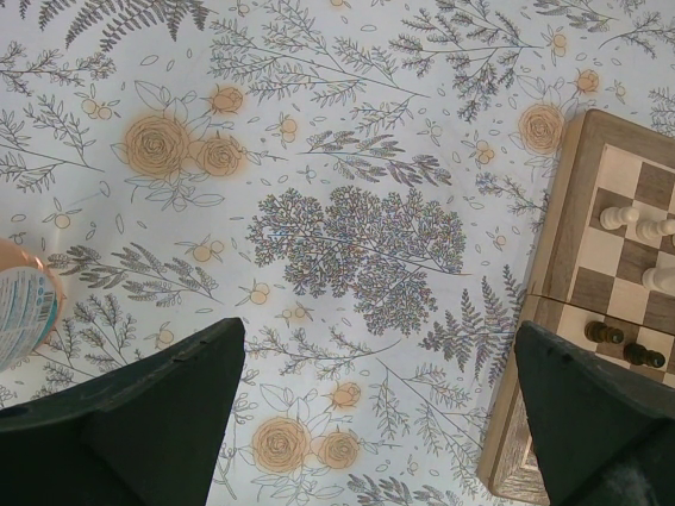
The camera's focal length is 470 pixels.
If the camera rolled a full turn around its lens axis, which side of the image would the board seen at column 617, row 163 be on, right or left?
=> Right.
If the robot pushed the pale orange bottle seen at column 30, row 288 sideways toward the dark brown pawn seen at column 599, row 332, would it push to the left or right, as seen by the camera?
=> Right.
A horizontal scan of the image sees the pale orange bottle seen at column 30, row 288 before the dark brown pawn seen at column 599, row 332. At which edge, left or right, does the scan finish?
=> Right.
